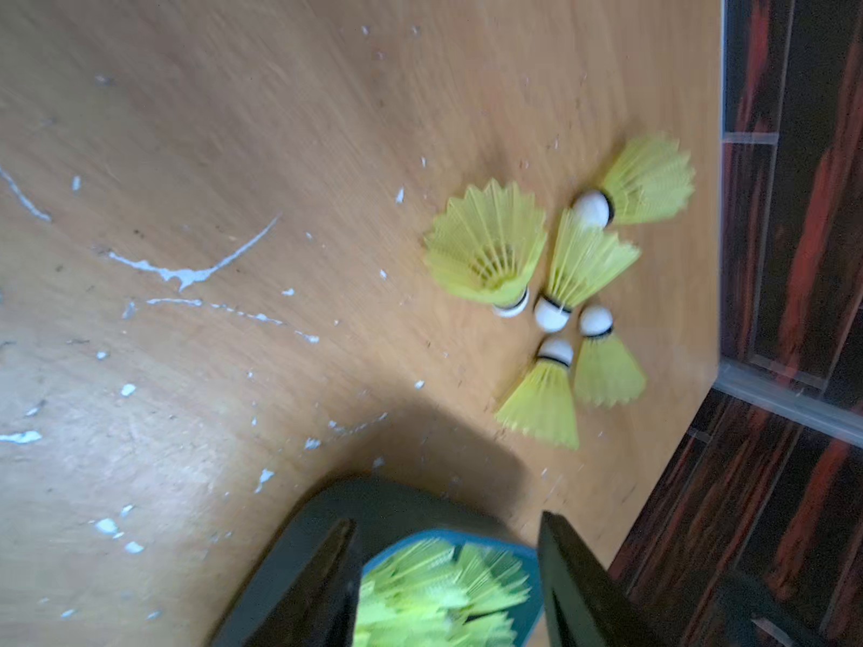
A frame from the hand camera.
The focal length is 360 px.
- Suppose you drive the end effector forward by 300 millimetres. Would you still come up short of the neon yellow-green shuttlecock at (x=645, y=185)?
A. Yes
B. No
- B
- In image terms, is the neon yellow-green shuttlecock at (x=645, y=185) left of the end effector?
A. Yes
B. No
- B
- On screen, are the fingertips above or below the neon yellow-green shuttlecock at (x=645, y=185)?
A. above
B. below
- B
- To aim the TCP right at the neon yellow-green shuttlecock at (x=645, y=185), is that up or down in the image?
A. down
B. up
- B
